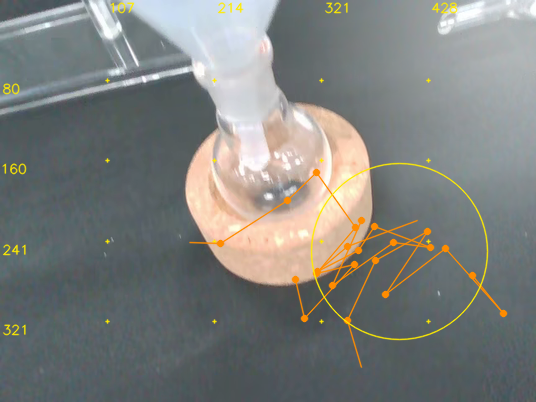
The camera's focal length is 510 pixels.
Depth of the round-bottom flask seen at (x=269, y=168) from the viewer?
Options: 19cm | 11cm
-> 19cm
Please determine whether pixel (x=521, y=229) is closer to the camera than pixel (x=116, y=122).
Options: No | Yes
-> Yes
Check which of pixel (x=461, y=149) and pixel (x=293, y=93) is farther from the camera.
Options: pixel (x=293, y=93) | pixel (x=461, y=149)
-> pixel (x=293, y=93)
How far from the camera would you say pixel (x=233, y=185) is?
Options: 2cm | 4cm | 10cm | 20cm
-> 20cm
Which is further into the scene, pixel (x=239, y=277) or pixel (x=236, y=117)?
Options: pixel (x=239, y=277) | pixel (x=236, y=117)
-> pixel (x=239, y=277)
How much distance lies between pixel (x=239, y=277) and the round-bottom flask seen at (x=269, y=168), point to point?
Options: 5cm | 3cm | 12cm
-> 5cm
